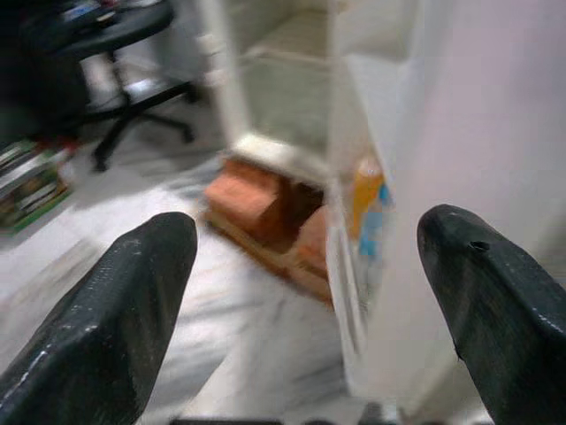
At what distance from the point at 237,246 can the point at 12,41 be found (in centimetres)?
76.7

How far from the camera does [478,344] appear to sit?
0.07 m

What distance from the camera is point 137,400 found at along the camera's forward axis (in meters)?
0.07

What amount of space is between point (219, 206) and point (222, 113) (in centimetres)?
24.0

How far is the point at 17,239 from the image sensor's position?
1054mm

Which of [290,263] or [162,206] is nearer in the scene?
[290,263]

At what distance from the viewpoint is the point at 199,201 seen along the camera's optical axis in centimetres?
110.3

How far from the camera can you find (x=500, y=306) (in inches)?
2.56

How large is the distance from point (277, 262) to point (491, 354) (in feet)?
2.70

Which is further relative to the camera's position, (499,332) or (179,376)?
(179,376)

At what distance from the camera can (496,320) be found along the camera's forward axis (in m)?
0.07

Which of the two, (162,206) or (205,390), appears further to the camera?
(162,206)

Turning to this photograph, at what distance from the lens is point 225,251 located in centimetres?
96.5

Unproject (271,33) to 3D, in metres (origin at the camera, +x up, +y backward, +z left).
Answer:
(0.415, -0.831, 0.032)

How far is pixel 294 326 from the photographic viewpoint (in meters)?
0.83

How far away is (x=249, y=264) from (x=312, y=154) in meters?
0.32

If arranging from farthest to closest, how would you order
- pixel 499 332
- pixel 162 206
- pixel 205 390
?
pixel 162 206 > pixel 205 390 > pixel 499 332

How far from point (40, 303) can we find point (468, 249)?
108.5 centimetres

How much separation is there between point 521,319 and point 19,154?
1347 millimetres

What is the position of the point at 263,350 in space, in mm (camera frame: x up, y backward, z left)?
(-312, -797, 49)

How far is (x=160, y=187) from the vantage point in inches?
45.78

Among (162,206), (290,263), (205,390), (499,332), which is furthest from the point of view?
(162,206)

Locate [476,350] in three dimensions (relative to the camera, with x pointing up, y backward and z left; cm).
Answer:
(-2.9, -7.3, -3.9)
